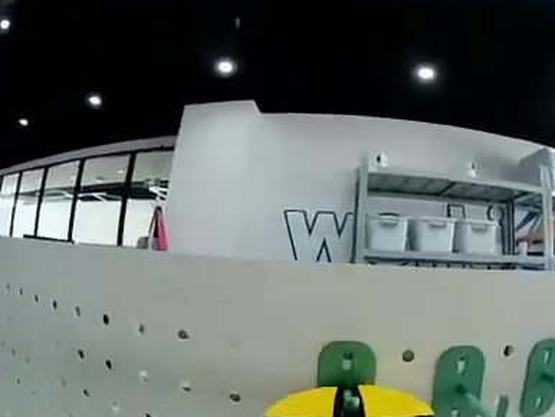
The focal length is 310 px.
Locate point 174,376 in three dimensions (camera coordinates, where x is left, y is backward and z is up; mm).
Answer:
(54, -126, -78)

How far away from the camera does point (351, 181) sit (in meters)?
2.573

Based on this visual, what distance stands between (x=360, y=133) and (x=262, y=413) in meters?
2.762

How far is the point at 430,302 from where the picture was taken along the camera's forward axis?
0.362ft

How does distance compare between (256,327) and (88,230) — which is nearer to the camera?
(256,327)

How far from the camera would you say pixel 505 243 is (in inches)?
86.11

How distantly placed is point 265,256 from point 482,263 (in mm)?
1871

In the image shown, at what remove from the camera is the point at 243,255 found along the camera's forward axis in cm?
255.9

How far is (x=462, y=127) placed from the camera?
2.603 metres

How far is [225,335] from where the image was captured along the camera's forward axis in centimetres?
12.5

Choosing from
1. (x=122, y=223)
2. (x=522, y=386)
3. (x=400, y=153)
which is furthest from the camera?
(x=122, y=223)

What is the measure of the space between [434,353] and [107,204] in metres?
4.195

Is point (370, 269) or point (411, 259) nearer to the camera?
point (370, 269)

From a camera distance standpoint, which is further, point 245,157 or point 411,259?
point 245,157

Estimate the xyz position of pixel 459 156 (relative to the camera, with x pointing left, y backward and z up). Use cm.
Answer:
(-166.9, -245.9, 54.1)

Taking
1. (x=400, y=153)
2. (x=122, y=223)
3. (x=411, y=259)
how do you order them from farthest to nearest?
(x=122, y=223) > (x=400, y=153) > (x=411, y=259)

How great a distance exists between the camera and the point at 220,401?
120 mm

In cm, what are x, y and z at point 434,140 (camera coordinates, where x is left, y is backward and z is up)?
(-143.6, -253.0, 68.1)

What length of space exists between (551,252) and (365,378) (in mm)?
2368

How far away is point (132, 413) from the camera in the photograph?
0.127m

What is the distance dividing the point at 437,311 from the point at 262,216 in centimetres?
251.2

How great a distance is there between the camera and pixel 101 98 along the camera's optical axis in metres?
2.932

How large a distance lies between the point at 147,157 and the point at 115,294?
387.3cm
